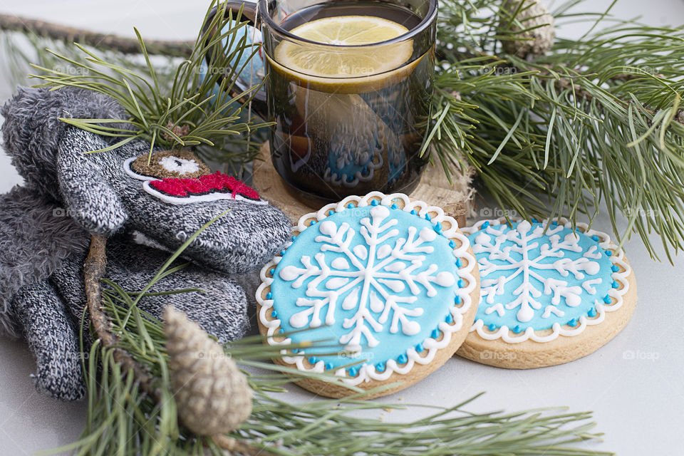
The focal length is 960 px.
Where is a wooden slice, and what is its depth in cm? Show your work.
Pixel: (423, 192)
Edge pixels: (252, 185), (472, 196)
Size in pixels = sqrt((472 - 252)**2 + (196 - 185)**2) = 220 px
Physical size ~ 10.8 cm
Depth = focal length * physical size / size in pixels = 960 * 10.8 / 220 = 47.1 cm
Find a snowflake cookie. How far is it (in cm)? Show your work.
Pixel: (370, 294)
Edge pixels: (263, 333), (470, 254)
Size in pixels = sqrt((470 - 263)**2 + (333 - 254)**2) = 222 px
Physical size ~ 9.4 cm
Depth = focal length * physical size / size in pixels = 960 * 9.4 / 222 = 40.6 cm
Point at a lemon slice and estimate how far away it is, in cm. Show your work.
Pixel: (346, 58)
Edge pixels: (269, 58), (412, 50)
Size in pixels = sqrt((412 - 269)**2 + (58 - 50)**2) = 143 px
Physical size ~ 6.0 cm
Depth = focal length * physical size / size in pixels = 960 * 6.0 / 143 = 40.3 cm
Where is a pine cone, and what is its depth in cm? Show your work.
Pixel: (204, 379)
Edge pixels: (169, 306), (229, 430)
Size in pixels = sqrt((229 - 169)**2 + (430 - 306)**2) = 138 px
Physical size ~ 4.5 cm
Depth = focal length * physical size / size in pixels = 960 * 4.5 / 138 = 31.3 cm
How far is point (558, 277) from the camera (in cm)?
42.4
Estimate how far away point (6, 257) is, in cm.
39.2
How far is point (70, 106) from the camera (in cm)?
40.1
